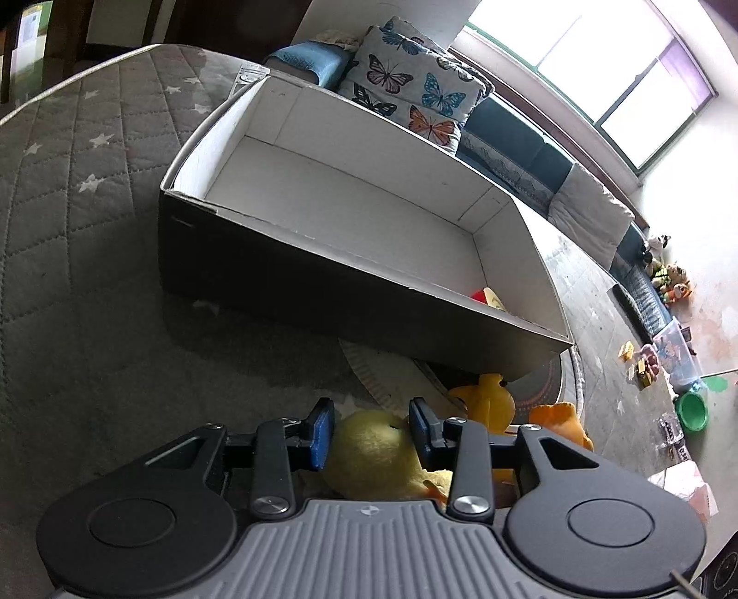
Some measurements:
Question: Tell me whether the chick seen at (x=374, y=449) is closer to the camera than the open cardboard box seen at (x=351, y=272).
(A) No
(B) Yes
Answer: B

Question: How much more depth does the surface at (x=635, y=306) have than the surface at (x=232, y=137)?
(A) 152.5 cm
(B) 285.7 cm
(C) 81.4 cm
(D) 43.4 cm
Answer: D

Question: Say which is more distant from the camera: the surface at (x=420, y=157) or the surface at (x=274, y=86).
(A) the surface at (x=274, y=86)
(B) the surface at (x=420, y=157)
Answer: B

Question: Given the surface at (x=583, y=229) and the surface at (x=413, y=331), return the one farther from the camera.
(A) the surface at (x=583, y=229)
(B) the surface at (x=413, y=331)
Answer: A

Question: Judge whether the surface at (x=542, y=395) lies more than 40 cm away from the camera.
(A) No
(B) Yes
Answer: A

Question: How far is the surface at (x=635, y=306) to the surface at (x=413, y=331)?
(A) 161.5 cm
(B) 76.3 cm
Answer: B

